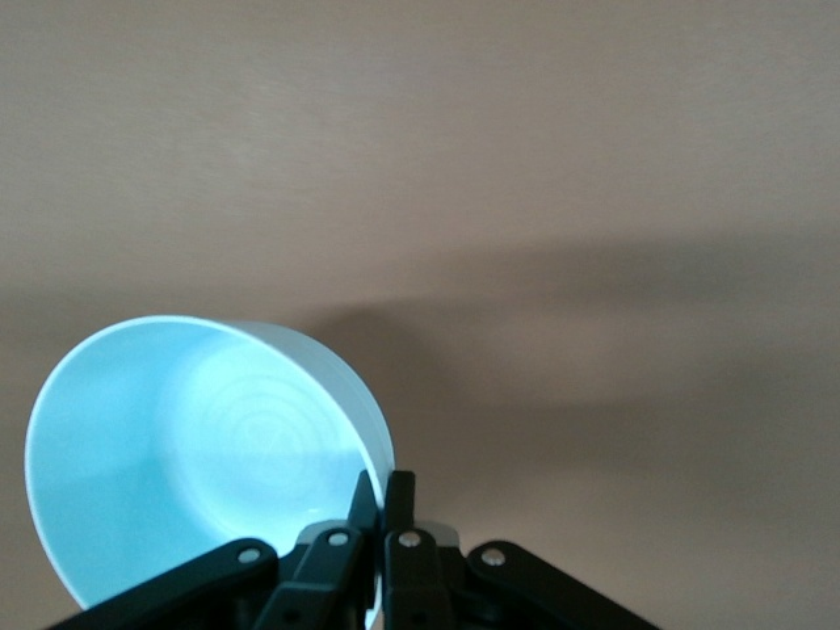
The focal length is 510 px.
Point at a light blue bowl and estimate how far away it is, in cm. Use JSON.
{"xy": [185, 436], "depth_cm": 18.6}
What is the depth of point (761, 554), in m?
0.241
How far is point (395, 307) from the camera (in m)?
0.232
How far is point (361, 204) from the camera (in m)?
0.224
